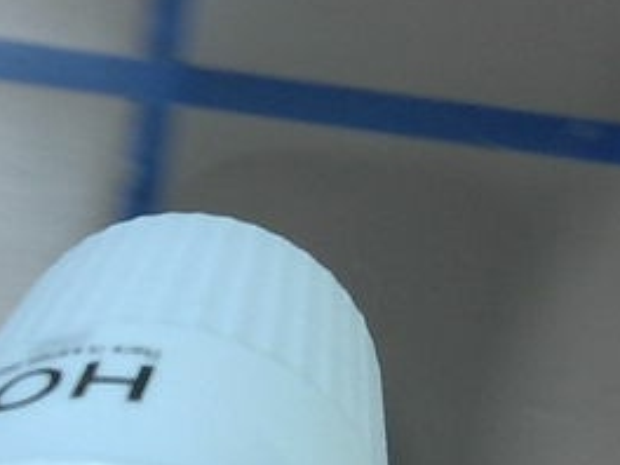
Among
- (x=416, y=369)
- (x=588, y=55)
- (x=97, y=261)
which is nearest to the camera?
(x=97, y=261)

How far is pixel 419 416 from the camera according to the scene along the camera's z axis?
0.926 ft

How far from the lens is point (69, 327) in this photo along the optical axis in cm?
16.0

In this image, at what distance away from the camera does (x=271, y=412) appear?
0.482 feet

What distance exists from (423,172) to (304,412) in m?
0.123

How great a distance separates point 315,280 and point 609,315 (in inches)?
4.32

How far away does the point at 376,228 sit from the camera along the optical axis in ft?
0.883

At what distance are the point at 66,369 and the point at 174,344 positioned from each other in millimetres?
16

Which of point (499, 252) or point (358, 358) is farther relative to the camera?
point (499, 252)

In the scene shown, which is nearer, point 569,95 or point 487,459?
point 569,95

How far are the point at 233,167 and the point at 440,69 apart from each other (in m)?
0.054

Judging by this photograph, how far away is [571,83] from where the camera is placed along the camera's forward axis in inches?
10.21

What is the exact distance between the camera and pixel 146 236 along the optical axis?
0.627 feet

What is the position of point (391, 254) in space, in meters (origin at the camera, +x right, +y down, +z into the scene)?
(0.020, 0.006, 0.271)

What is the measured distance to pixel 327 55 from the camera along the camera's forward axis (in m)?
0.258

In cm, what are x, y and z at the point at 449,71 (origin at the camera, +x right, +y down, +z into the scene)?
(3.3, -3.8, 25.9)

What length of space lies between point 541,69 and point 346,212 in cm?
5.7

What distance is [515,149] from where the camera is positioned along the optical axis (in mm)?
264

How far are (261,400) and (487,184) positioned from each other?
0.434 feet

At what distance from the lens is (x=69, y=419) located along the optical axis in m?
0.134

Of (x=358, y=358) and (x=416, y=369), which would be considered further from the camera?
(x=416, y=369)

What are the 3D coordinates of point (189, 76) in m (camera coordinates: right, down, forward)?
(-0.029, -0.037, 0.259)

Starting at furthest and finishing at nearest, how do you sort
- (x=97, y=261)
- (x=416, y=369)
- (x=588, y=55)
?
(x=416, y=369), (x=588, y=55), (x=97, y=261)
